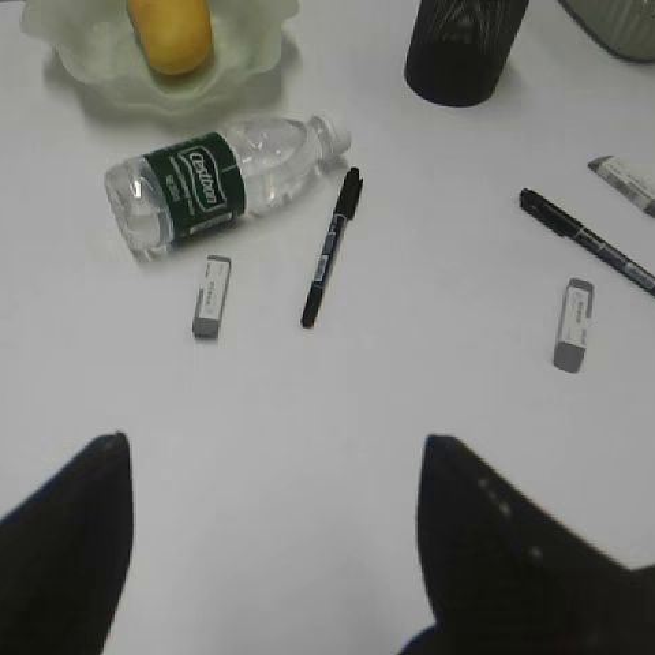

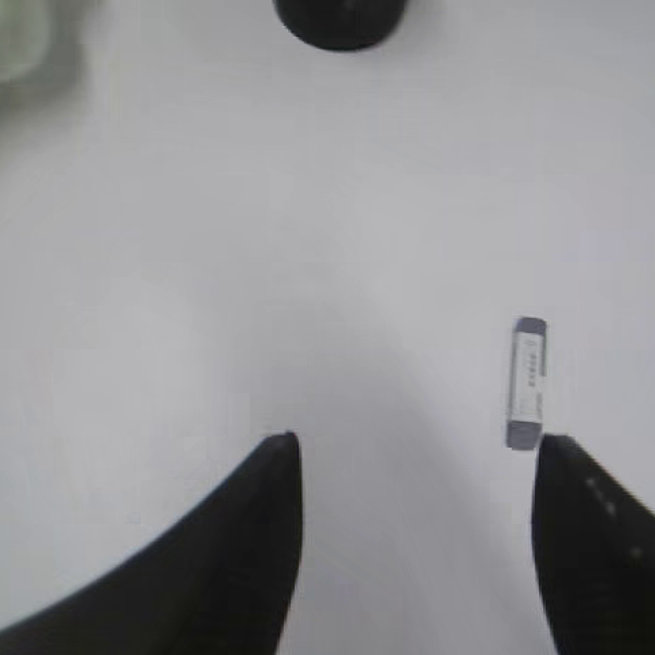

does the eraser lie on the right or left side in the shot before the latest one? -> Left
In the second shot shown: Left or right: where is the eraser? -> Right
